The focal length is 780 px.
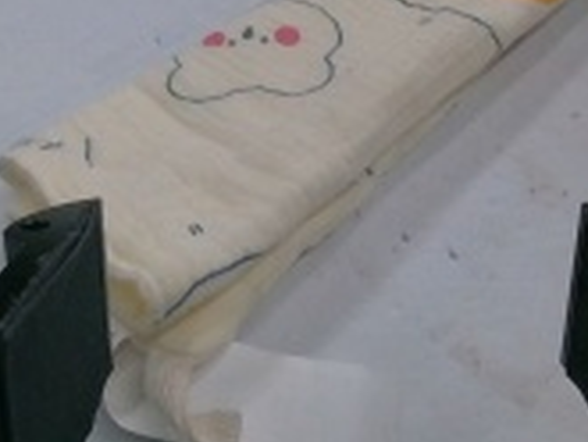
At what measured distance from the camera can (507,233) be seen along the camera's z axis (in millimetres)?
230

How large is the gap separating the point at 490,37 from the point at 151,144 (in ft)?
0.37

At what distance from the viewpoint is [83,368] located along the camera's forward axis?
91mm

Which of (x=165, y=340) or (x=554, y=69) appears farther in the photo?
(x=554, y=69)

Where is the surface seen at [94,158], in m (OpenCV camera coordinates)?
(-0.051, -0.016, 0.195)

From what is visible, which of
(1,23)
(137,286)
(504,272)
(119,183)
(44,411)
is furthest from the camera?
(1,23)

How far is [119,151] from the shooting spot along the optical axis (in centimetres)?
19.9

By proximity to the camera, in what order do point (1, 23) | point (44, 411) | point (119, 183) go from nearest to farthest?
point (44, 411), point (119, 183), point (1, 23)

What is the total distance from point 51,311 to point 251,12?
0.18 m

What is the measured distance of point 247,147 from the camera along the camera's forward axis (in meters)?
0.20

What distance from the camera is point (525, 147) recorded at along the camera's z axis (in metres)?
0.25

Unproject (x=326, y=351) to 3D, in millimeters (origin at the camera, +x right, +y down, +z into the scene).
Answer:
(8, 33, 197)

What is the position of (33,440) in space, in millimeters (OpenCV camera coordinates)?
(-26, 22, 75)

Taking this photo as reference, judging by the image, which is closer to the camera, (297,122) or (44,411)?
(44,411)

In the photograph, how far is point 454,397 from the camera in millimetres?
193

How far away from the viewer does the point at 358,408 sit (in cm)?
18.5

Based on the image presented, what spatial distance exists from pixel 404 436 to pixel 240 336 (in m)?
0.05

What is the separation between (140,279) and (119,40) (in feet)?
0.41

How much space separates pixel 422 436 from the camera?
18.6 cm

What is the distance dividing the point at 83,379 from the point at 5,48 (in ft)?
0.64

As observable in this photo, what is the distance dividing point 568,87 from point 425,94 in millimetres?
77

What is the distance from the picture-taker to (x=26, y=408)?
74mm
